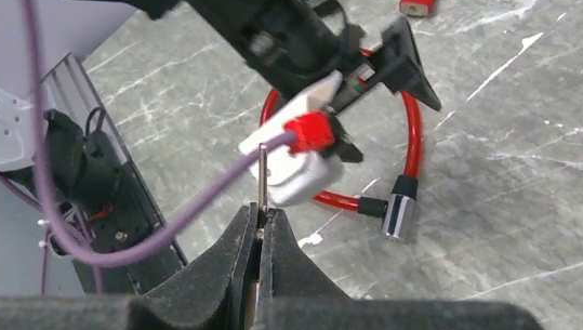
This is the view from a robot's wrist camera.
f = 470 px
Compute the norm of the vector from the point at <356, 236> to the point at <220, 94>. (Unit: inches)
10.5 inches
What's the distance from my viewpoint to the point at <155, 147>, in inches?
24.1 inches
Please give distance of the point at <294, 52> from the point at <155, 147>. (Unit: inches)
14.3 inches
Camera-to-point at <220, 94> range, in inches?
23.8 inches
Depth-wise, which is further back, the point at <294, 52> or the point at <479, 86>?
the point at <479, 86>
I'm trying to figure out how much farther back the point at <356, 236> is than the point at <240, 8>. Any idea, in inches?
6.9 inches
